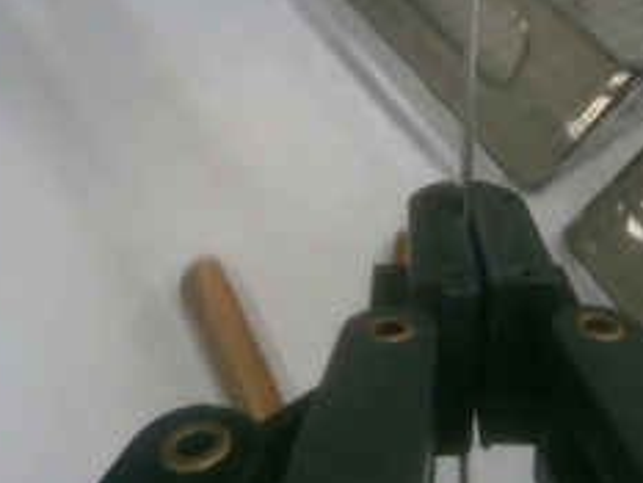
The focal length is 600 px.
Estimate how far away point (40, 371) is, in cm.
16.4
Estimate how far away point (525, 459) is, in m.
0.19
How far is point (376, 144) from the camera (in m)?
0.24
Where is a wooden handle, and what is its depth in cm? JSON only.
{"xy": [208, 291], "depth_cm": 17.3}
